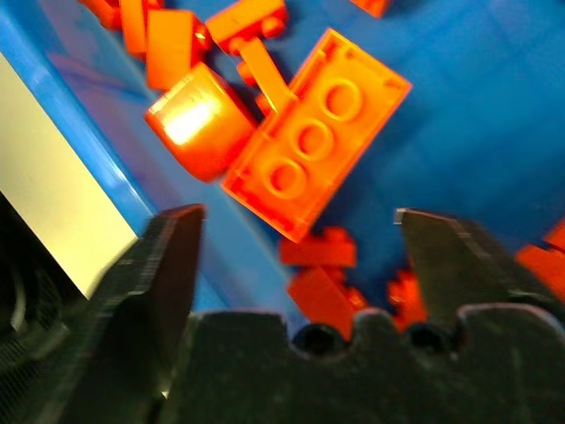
Question: How long does the large studded block measure from end to end? Reply in plain English.
Answer: I'd guess 59 millimeters.

Question: So how far away from us is the large studded block in this picture? Reply in plain English.
Answer: 111 millimeters.

Question: How far should the jaws open to grab the large studded block? Reply in plain English.
Answer: roughly 30 millimeters

